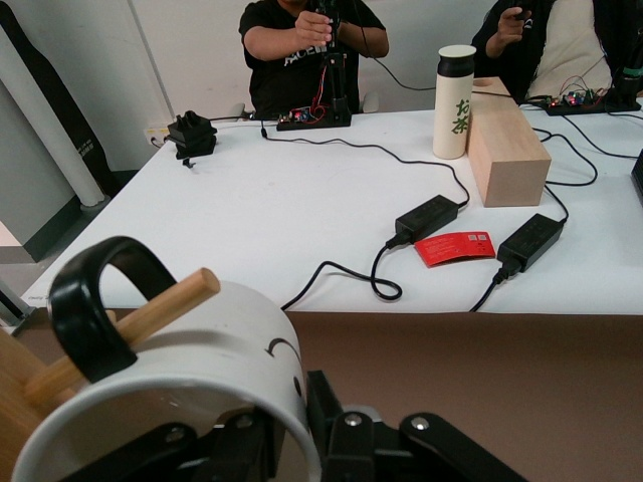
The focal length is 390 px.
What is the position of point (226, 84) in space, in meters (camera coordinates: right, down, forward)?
(-0.481, -0.787, 1.898)

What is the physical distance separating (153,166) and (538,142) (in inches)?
32.87

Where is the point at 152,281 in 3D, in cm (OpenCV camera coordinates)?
(-6.8, 1.4, 15.4)

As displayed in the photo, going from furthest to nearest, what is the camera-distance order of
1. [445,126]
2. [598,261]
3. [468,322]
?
[445,126], [598,261], [468,322]

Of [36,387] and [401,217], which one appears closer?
[36,387]

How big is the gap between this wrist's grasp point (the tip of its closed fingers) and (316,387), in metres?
0.025

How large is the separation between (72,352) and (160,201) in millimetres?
769

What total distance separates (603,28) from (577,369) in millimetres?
1337

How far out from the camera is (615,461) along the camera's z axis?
36.3 cm

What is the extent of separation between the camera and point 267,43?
1.204m

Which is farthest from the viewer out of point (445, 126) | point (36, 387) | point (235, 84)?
point (235, 84)

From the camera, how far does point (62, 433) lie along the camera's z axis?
0.126 metres

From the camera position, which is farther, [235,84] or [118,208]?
[235,84]

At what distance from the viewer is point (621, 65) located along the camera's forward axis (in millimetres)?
908

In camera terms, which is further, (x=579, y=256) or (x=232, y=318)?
(x=579, y=256)

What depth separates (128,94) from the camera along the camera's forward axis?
6.488 feet

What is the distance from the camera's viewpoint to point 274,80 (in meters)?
1.358

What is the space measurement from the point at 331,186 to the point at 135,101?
1.684 m

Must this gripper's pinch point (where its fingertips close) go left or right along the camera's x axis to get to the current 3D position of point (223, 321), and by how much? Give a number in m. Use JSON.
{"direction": "left", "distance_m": 0.027}

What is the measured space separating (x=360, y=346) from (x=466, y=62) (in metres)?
0.562

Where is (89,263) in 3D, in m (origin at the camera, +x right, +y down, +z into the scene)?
(-0.071, 0.006, 0.118)

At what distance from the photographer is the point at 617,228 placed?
609 millimetres

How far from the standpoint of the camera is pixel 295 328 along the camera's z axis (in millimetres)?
522

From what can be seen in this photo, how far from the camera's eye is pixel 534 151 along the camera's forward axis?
2.101 ft

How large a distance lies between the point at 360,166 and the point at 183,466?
0.776 m

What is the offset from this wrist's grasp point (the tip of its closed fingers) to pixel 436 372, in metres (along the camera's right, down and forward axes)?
(0.141, 0.086, 0.288)

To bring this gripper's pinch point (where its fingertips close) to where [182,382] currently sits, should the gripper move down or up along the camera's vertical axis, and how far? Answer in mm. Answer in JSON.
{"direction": "up", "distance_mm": 23}
